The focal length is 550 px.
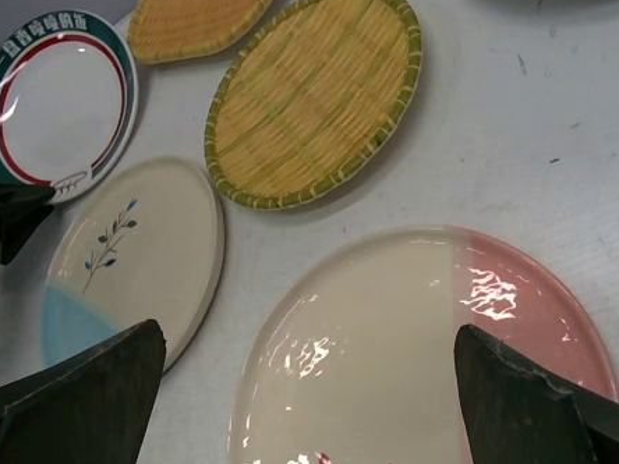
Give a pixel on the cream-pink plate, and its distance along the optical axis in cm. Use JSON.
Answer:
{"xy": [372, 395], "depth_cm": 27.8}

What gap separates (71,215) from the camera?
1.787ft

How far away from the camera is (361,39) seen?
1.256 feet

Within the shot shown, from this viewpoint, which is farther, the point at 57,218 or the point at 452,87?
the point at 57,218

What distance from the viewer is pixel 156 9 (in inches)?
22.36

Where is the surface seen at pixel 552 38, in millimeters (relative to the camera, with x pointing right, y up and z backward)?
(137, 109, -311)

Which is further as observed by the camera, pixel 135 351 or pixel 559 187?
pixel 559 187

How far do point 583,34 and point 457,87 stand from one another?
72 millimetres

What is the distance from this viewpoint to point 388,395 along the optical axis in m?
0.273

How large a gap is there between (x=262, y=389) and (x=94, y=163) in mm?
341

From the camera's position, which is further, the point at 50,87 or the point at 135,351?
the point at 50,87

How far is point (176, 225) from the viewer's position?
43.0 cm

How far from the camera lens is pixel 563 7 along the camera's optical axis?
31.4 centimetres

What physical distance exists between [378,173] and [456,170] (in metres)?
0.052

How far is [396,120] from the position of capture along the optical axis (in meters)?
0.328

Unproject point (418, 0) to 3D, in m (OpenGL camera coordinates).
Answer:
(0.076, 0.158, -0.385)

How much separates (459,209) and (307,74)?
169mm

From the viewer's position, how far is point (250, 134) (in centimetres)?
41.4
